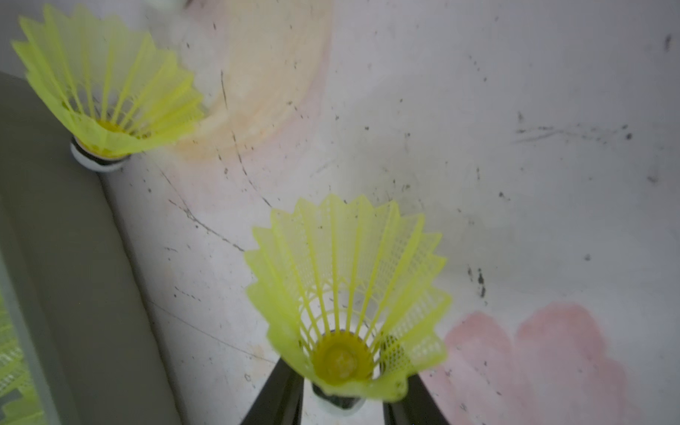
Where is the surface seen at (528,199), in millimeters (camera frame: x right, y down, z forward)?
(80, -5, 106)

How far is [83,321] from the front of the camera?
0.423 ft

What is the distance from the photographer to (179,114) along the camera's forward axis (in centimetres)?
14.4

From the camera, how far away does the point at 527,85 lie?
0.331 ft

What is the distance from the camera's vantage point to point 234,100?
0.450 feet

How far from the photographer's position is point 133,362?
14.9cm

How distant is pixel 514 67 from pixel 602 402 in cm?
13.7

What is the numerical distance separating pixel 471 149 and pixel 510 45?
4.0cm

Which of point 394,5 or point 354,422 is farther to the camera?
point 354,422

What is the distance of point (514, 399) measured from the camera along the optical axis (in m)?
0.118

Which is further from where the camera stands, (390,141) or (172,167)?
(172,167)

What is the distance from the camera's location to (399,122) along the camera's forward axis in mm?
116

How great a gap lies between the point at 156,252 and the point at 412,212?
0.164 m

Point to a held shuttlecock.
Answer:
[344,292]

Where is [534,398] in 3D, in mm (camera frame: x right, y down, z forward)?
(89, 79, 115)

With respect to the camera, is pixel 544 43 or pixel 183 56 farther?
pixel 183 56

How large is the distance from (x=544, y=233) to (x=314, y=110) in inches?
4.56

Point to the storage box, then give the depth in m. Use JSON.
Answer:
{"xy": [63, 261], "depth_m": 0.128}

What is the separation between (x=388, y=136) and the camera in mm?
118
